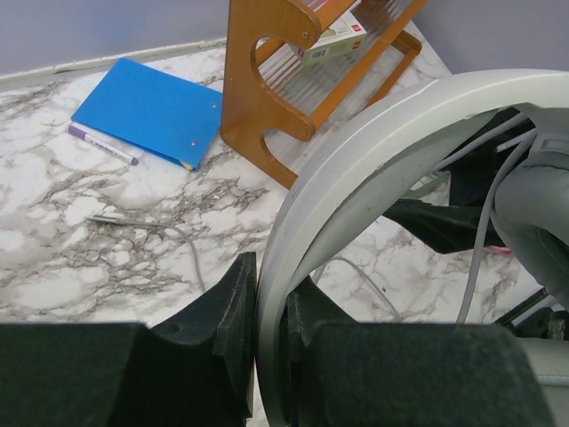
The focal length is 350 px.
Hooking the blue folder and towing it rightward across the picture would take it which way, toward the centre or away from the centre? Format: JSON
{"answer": "toward the centre"}
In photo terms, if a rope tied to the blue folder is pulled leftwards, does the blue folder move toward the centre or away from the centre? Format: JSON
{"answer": "away from the centre"}
